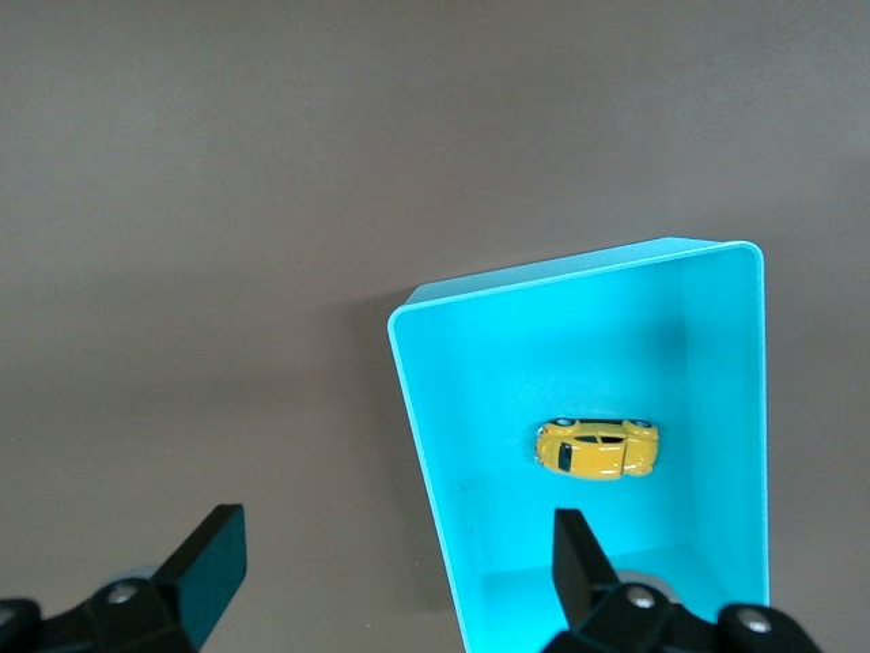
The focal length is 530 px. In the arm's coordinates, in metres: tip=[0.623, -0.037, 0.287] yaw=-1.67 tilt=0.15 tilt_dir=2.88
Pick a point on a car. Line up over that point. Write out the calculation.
Car: at (597, 446)
Where the gripper would land: (430, 309)
Offset right in the picture ≈ 0.140 m
Offset up in the picture ≈ -0.115 m
Picture right, in the arm's axes = (cos(yaw), sin(yaw)) = (cos(-1.67), sin(-1.67)) = (-0.099, -0.995)
Picture up, in the arm's axes = (-sin(yaw), cos(yaw)) = (0.995, -0.099)
Move = offset right * picture right + offset up * picture up = 0.140 * (-0.099, -0.995) + (-0.115) * (0.995, -0.099) = (-0.128, -0.128) m
New position = tip + move = (0.623, -0.037) + (-0.128, -0.128) = (0.495, -0.165) m
Length of the move = sqrt((-0.128)^2 + (-0.128)^2) = 0.181 m
Lined up before moving (within 0.02 m)? 0.181 >= 0.02, so no
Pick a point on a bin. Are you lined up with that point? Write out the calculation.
Bin: at (423, 410)
Where the gripper would land: (430, 309)
Offset right in the picture ≈ -0.004 m
Offset up in the picture ≈ -0.063 m
Picture right, in the arm's axes = (cos(yaw), sin(yaw)) = (cos(-1.67), sin(-1.67)) = (-0.099, -0.995)
Picture up, in the arm's axes = (-sin(yaw), cos(yaw)) = (0.995, -0.099)
Move = offset right * picture right + offset up * picture up = -0.004 * (-0.099, -0.995) + (-0.063) * (0.995, -0.099) = (-0.062, 0.010) m
New position = tip + move = (0.623, -0.037) + (-0.062, 0.010) = (0.561, -0.027) m
Length of the move = sqrt((-0.062)^2 + 0.010^2) = 0.063 m
Lined up (within 0.02 m)? 0.063 >= 0.02, so no
